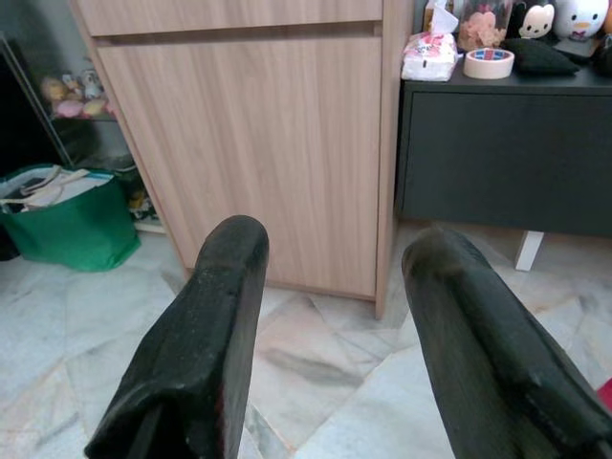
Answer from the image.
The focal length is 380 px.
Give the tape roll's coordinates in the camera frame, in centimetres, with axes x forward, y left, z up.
(73.1, -34.9, 31.1)

